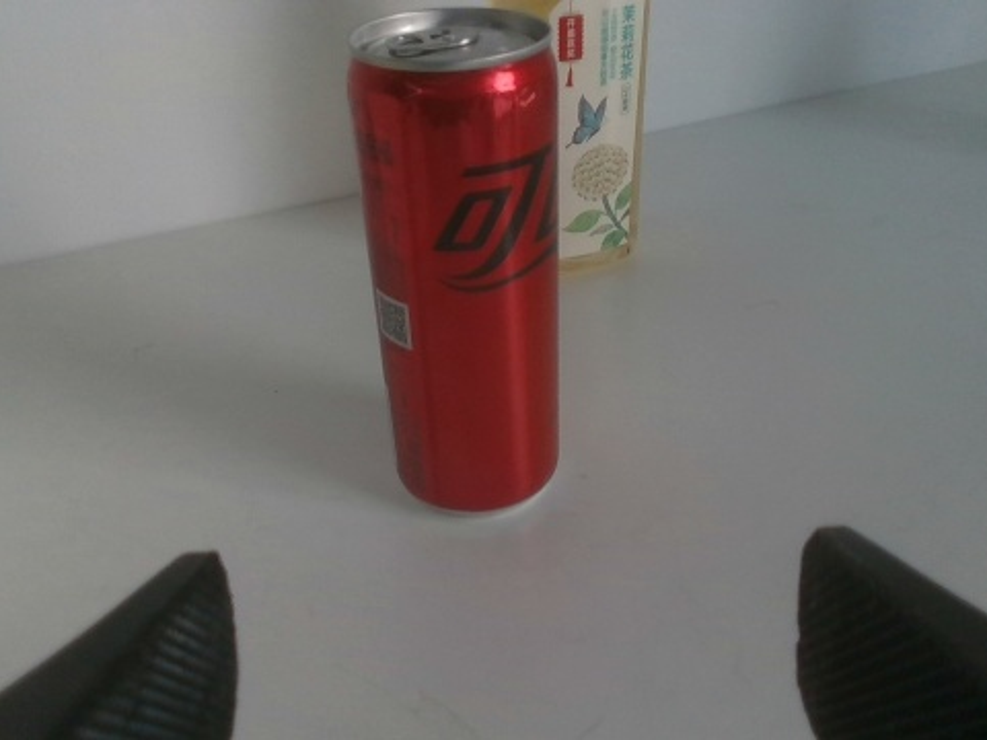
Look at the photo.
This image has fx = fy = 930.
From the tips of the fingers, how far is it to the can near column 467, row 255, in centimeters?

Looks like 14.4 centimeters.

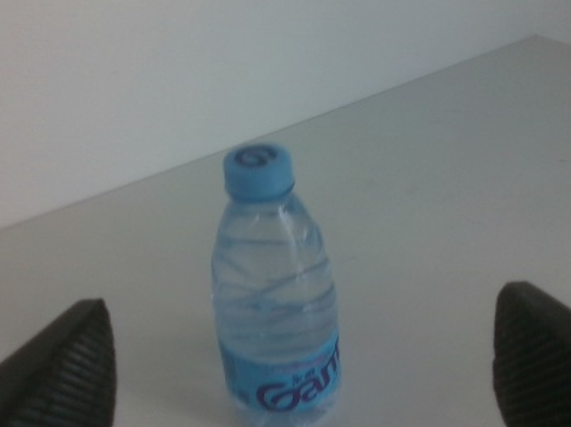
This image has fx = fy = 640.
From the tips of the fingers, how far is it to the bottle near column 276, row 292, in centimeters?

Looks like 17.2 centimeters.

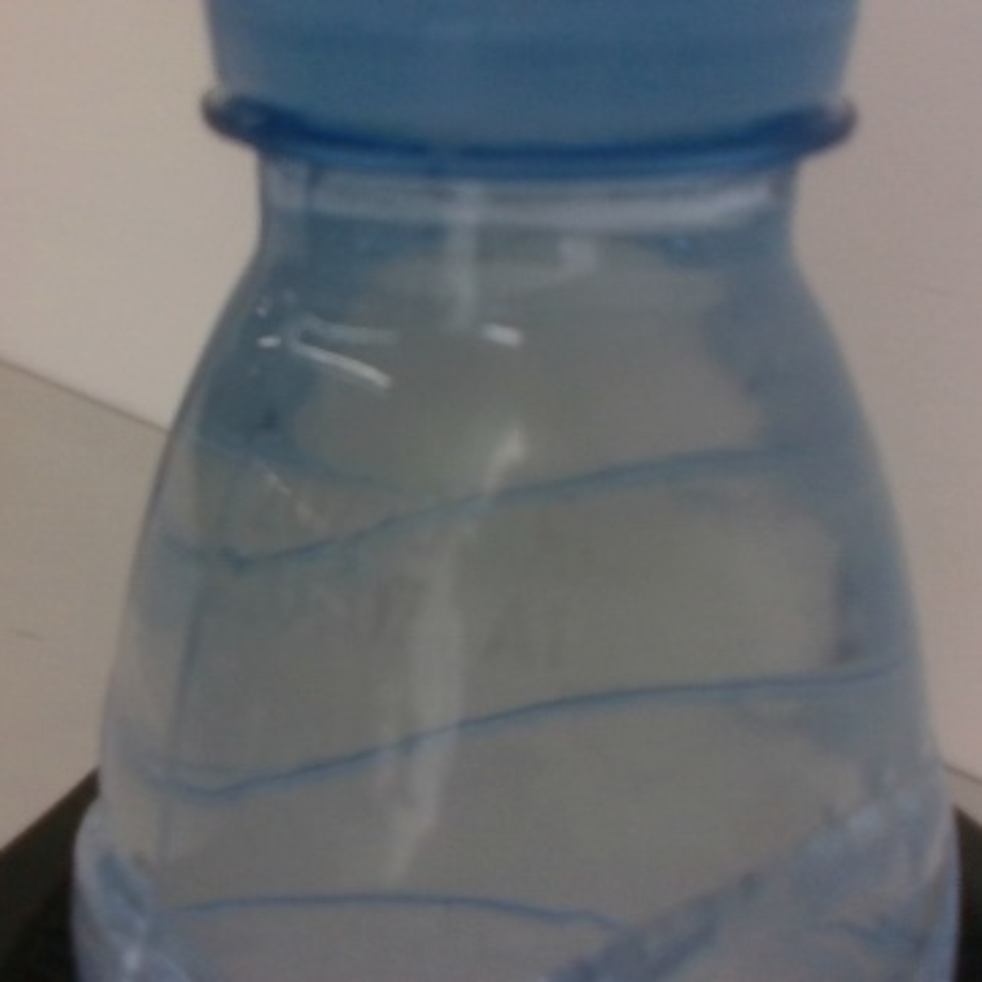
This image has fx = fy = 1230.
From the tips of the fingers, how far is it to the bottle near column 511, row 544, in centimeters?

Looks like 18.2 centimeters.

